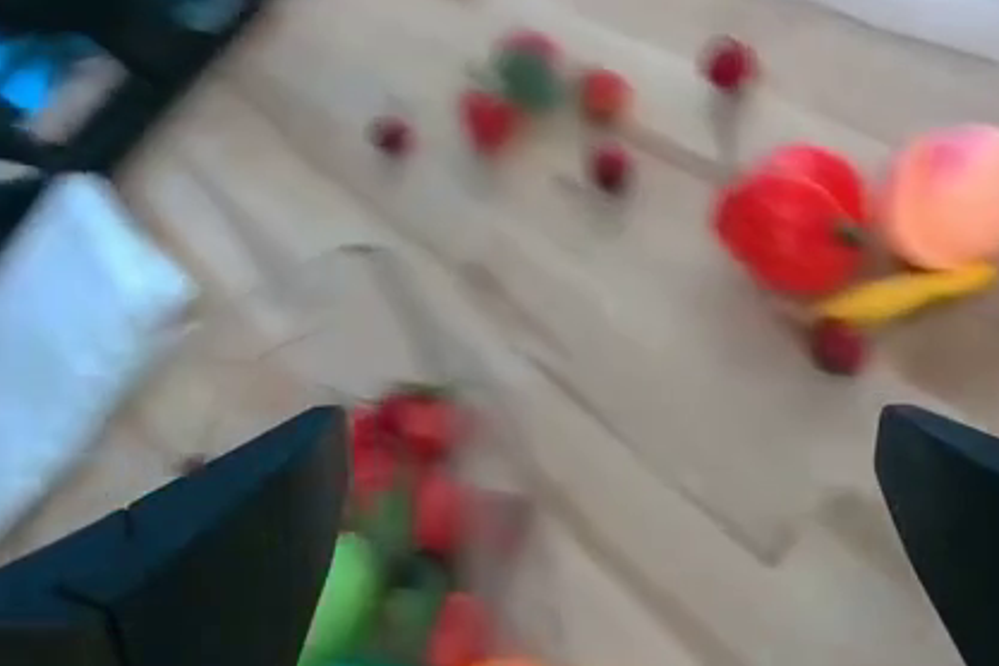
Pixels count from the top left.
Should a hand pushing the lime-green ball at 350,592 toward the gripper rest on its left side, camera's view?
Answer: Yes
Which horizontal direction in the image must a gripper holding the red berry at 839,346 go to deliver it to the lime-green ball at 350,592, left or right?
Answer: Left
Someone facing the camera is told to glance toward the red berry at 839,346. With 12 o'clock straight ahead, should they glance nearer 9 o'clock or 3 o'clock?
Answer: 9 o'clock
